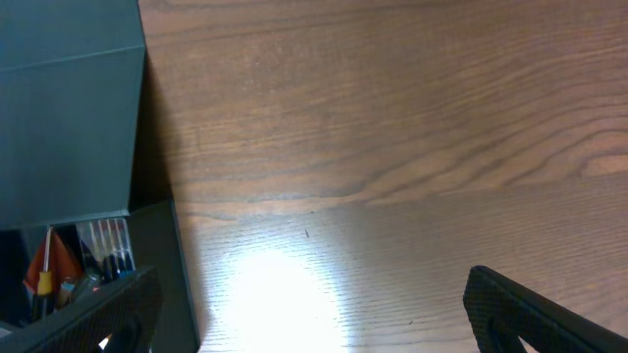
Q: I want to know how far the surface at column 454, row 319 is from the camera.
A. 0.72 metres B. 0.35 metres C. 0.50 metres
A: B.
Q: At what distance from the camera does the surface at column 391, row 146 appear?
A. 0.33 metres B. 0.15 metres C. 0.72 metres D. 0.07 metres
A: A.
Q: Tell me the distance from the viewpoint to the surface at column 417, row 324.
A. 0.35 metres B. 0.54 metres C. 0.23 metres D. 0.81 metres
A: A.
